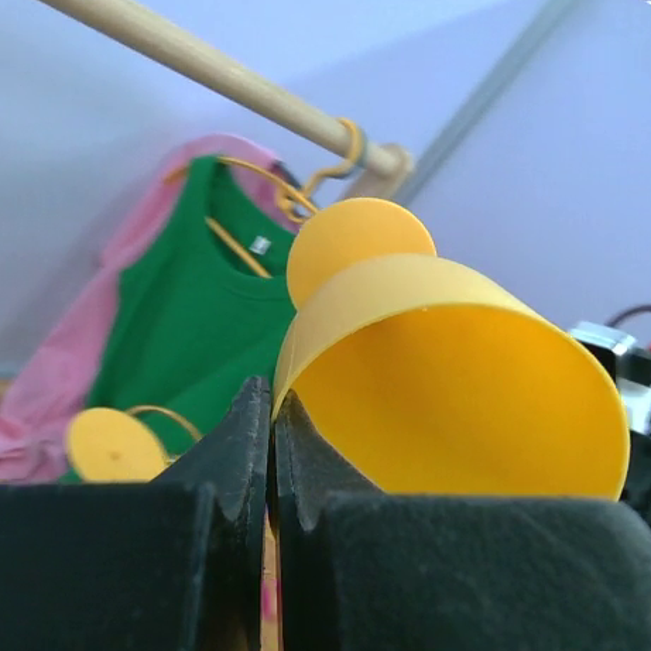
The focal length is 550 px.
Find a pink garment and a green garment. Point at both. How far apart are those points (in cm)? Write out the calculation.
Pink garment: pixel (16, 444), depth ≈ 67.1 cm
Green garment: pixel (201, 324), depth ≈ 62.1 cm
Gap in the image plane ≈ 27.6 cm
Depth gap = 67.1 - 62.1 = 5.0 cm
Straight-line distance = √(gap in the image plane² + depth gap²) = √(27.6² + 5.0²) = 28.0 cm
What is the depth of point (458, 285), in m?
0.117
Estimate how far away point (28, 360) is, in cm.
77.3
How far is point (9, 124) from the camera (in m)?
0.580
